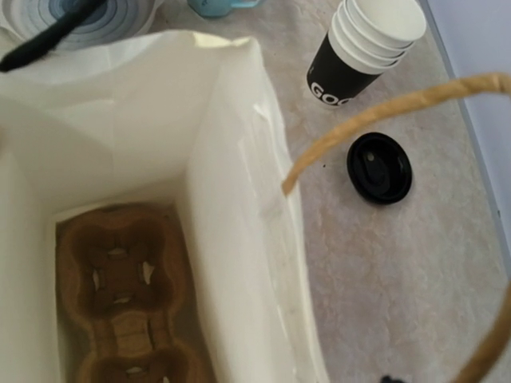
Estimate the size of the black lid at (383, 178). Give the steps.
Real size ≈ 8.9 cm
Endpoints: (362, 135), (395, 202)
Apparent size = √((395 - 362)² + (202 - 135)²) = 75 px
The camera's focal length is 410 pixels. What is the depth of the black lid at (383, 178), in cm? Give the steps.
Depth = focal length · real size / apparent size = 410 · 8.9 / 75 = 48.7 cm
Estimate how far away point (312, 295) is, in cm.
41.6
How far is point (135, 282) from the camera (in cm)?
34.9
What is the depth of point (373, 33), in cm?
37.1
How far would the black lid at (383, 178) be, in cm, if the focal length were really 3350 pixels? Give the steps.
Depth = focal length · real size / apparent size = 3350 · 8.9 / 75 = 397.5 cm
